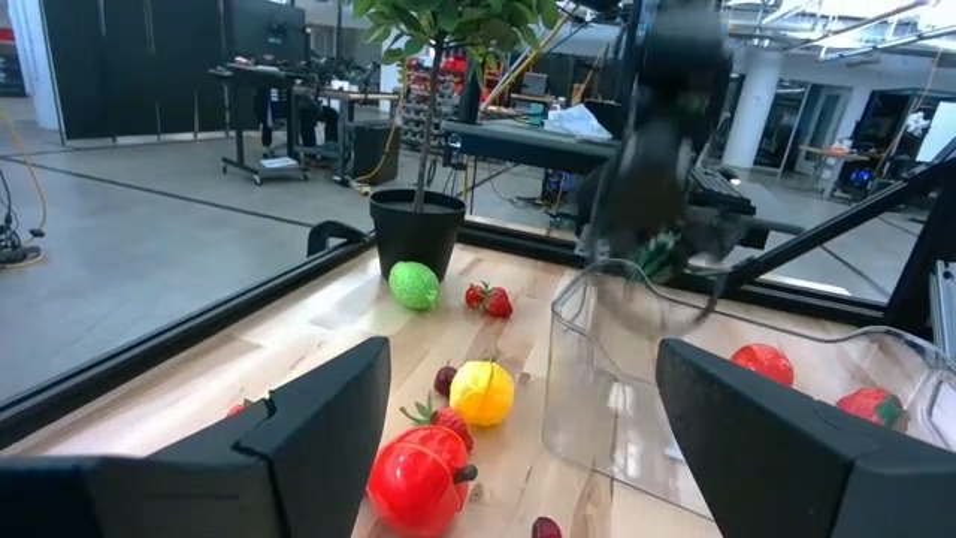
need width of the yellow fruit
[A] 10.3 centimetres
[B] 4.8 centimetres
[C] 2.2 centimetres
[B] 4.8 centimetres
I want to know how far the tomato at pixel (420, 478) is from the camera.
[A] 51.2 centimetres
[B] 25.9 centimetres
[B] 25.9 centimetres
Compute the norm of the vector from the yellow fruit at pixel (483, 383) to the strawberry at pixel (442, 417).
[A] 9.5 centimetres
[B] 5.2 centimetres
[B] 5.2 centimetres
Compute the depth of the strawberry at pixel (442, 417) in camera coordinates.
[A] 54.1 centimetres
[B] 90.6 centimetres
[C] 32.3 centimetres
[C] 32.3 centimetres
